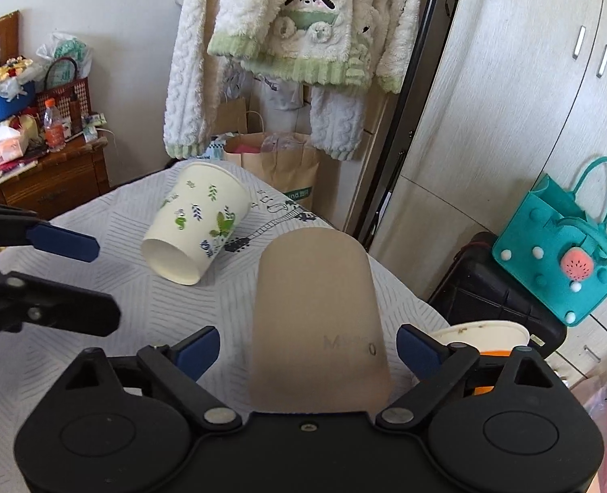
Question: From this vantage point, how far off is the tan cup seen at x=318, y=315 (centimeters)? Tell me briefly.
Answer: I'd estimate 13.0 centimeters.

Question: Let me know how far beyond the point at x=82, y=323 the point at x=226, y=190 sits along the viewing direction. I need it in centimeters. Tell me briefly.
Answer: About 13.3 centimeters further away.

Question: Does the orange container seen at x=485, y=343 or the point at x=138, y=127 sit farther from the camera? Tell me briefly.
Answer: The point at x=138, y=127 sits farther back.

Question: how far apart the tan cup seen at x=318, y=315 and the orange container seen at x=485, y=343
I need it in centimeters. Tell me briefly.
Answer: The distance is about 9.8 centimeters.

Question: How far from the camera would you say the point at x=453, y=240 is (centimeters)? Tell me briefly.
Answer: It's roughly 82.0 centimeters from the lens.

Question: Measure the straight-line distance from the point at x=141, y=144 to the point at x=334, y=373. I need it in centimeters. Tell me briefly.
Answer: Approximately 141.5 centimeters.

